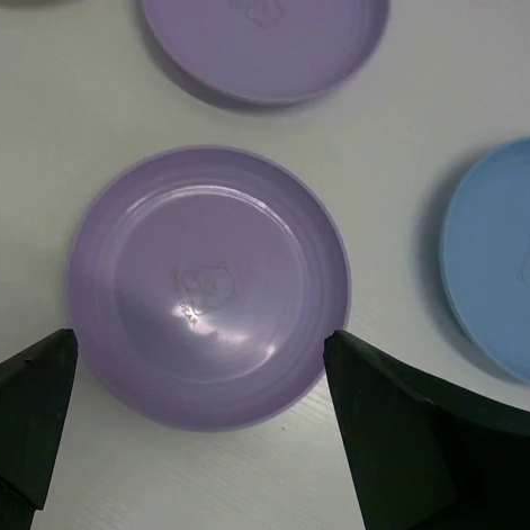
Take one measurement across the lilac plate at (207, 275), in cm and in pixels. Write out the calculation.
Real size ≈ 19.8 cm
Opposite edges: (149, 417), (264, 160)
Apparent size = √((264 − 149)² + (417 − 160)²) = 282 px
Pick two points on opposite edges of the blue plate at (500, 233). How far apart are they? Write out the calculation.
Real size ≈ 16.6 cm
Opposite edges: (499, 150), (499, 364)
Apparent size = 364 − 150 = 214 px
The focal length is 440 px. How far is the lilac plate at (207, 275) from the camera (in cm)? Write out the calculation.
Distance = focal length × real size ÷ apparent size = 440 × 19.8 ÷ 282 = 30.9 cm
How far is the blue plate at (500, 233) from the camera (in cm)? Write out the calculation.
Distance = focal length × real size ÷ apparent size = 440 × 16.6 ÷ 214 = 34.1 cm
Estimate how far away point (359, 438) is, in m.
0.117
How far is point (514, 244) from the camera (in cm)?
35.3
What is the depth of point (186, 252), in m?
0.331
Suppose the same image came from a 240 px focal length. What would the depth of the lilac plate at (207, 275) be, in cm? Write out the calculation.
Distance = focal length × real size ÷ apparent size = 240 × 19.8 ÷ 282 = 16.9 cm
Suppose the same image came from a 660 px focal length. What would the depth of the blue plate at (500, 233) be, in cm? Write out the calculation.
Distance = focal length × real size ÷ apparent size = 660 × 16.6 ÷ 214 = 51.2 cm
